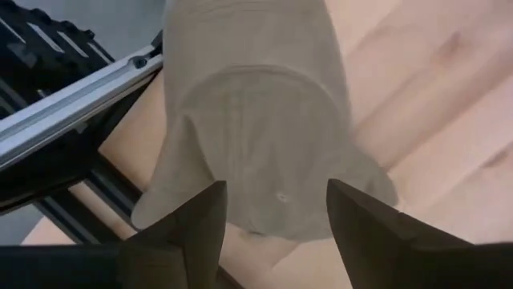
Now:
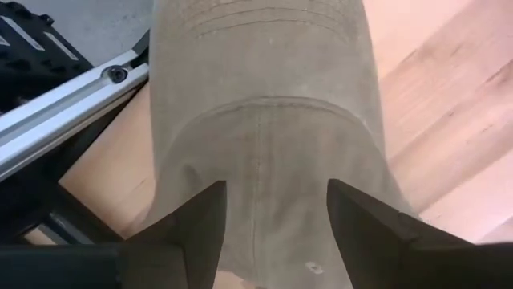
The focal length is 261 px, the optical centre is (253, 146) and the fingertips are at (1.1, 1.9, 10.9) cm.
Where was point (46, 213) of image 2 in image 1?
[89, 170]
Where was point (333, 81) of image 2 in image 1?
[292, 54]
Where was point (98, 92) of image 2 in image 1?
[125, 75]
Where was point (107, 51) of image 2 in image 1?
[133, 48]
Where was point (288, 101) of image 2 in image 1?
[255, 68]
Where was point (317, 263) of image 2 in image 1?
[284, 193]
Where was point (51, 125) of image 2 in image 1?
[88, 100]
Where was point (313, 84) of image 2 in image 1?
[275, 56]
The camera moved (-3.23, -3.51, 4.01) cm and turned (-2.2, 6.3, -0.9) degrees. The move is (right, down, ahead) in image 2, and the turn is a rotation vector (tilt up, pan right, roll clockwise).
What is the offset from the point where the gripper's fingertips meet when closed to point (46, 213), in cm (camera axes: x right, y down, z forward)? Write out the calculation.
In image 1: (89, 170)
Lens distortion: small
With the camera's turn undone = (89, 170) rotated by (2.2, -6.3, 0.9) degrees = (46, 158)
Shift in y = 158 - 213 = -55 px
Pixels from centre = 158 - 146 = 12 px
Depth = (focal length * move down - pixels from centre * move ahead) / shift = (261 * (-3.51) - 12 * 4.01) / (-55) = (-916.11 - 48.12) / (-55) = -964.23 / (-55) = 17.5 cm
Right of the camera: about -14.1 cm
Down from the camera: about 4.5 cm
From the fingertips = (right, down, depth) - fingertips = (-14.1, 4.5, 17.5) - (1.1, 1.9, 10.9) = (-15.2, 2.6, 6.6) cm
Between the fingers? no
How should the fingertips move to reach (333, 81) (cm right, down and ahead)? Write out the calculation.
In image 1: (292, 54)
Lens distortion: small
With the camera's turn undone = (292, 54) rotated by (2.2, -6.3, 0.9) degrees = (265, 44)
Shift in x = 265 - 333 = -68 px
Pixels from centre = 265 - 253 = 12 px
Depth = (focal length * move right - pixels from centre * move ahead) / shift = (261 * (-3.23) - 12 * 4.01) / (-68) = (-843.03 - 48.12) / (-68) = -891.15 / (-68) = 13.1 cm
Right of the camera = (x - centre x) * depth / focal length = (333 - 253) * 13.1 / 261 = 4.0 cm
Down from the camera = (y - centre y) * depth / focal length = (81 - 146) * 13.1 / 261 = -3.3 cm
From the fingertips = (right, down, depth) - fingertips = (4.0, -3.3, 13.1) - (1.1, 1.9, 10.9) = (2.9, -5.2, 2.2) cm
Between the fingers? no
